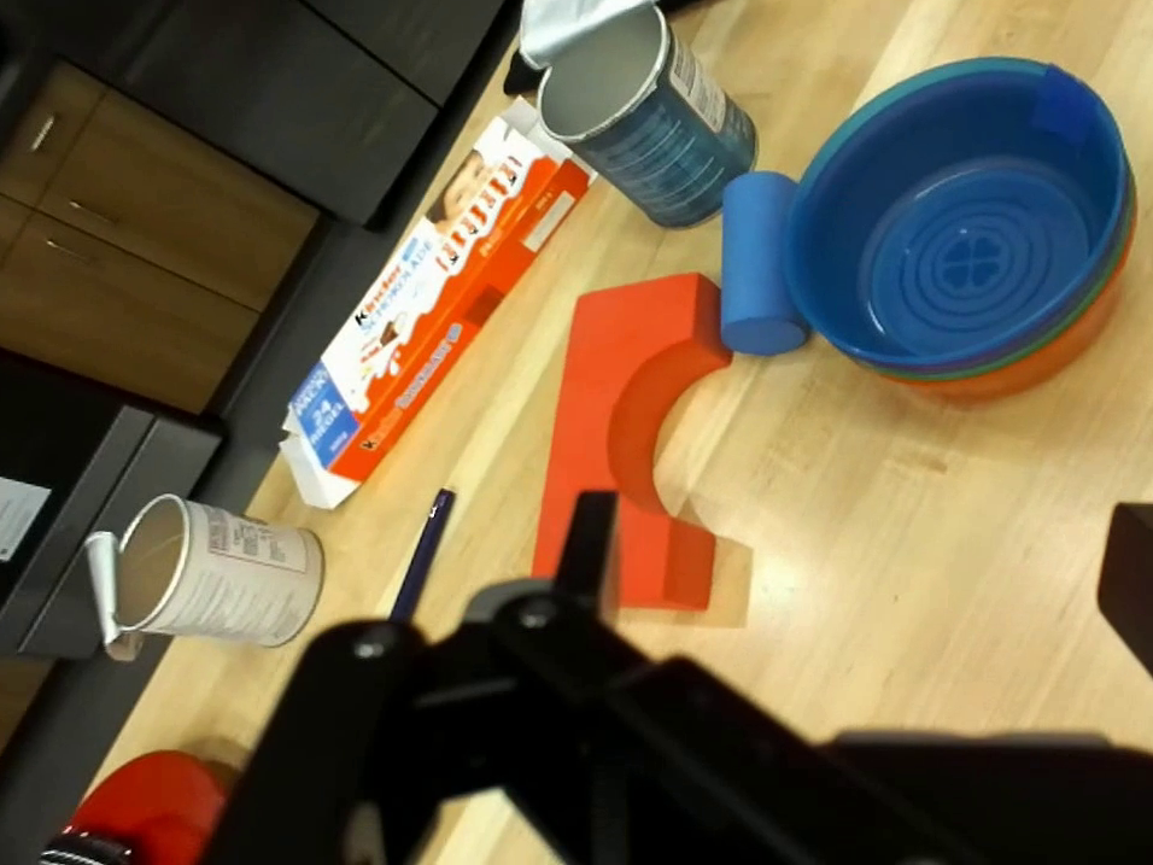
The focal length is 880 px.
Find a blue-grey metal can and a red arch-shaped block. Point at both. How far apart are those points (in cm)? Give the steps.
Blue-grey metal can: pixel (679, 146), depth ≈ 41.8 cm
Red arch-shaped block: pixel (592, 393), depth ≈ 43.7 cm
Offset in the image plane ≈ 12.4 cm
Depth offset = 43.7 - 41.8 = 1.9 cm
Total distance = √(offset in the image plane² + depth offset²) = √(12.4² + 1.9²) = 12.5 cm
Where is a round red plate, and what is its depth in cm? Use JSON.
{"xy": [147, 800], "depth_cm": 57.3}
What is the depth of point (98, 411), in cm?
244.5
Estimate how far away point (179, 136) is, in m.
2.32
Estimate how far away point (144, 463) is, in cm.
258.2
